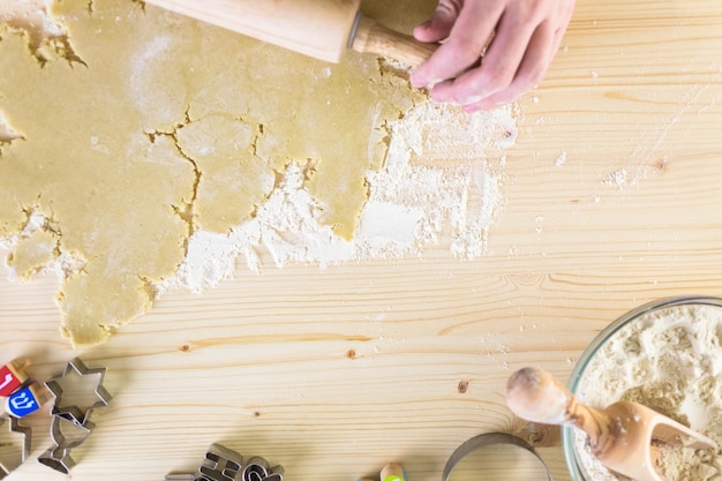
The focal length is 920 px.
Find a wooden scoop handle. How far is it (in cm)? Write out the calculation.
Location: (554, 405)
Opposite edges: (508, 381), (610, 433)
Size in the image = √((610 - 508)² + (433 - 381)²) = 114 px
True size ≈ 9.1 cm
Depth = focal length × true size / size in the image = 920 × 9.1 / 114 = 73.4 cm
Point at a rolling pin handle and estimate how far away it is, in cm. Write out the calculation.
Location: (388, 42)
Opposite edges: (351, 31), (429, 55)
Size in the image = √((429 - 351)² + (55 - 31)²) = 82 px
True size ≈ 7.5 cm
Depth = focal length × true size / size in the image = 920 × 7.5 / 82 = 84.1 cm
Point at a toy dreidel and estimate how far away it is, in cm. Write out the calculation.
Location: (27, 400)
Opposite edges: (7, 411), (46, 390)
Size in the image = √((46 - 7)² + (411 - 390)²) = 44 px
True size ≈ 4.4 cm
Depth = focal length × true size / size in the image = 920 × 4.4 / 44 = 92.0 cm
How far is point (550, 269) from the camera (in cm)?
94.2
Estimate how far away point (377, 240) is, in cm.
93.3
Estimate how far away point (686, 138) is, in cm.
93.5
